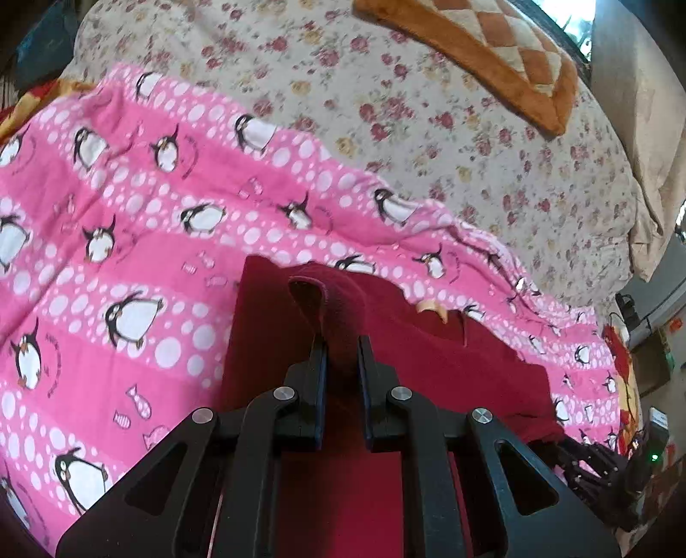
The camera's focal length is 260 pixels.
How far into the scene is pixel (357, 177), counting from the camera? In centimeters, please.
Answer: 28.0 cm from the camera.
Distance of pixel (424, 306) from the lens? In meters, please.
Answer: 0.288 m.
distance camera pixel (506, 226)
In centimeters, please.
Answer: Roughly 36.5 cm from the viewpoint.
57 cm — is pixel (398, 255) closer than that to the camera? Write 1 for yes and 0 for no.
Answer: 1
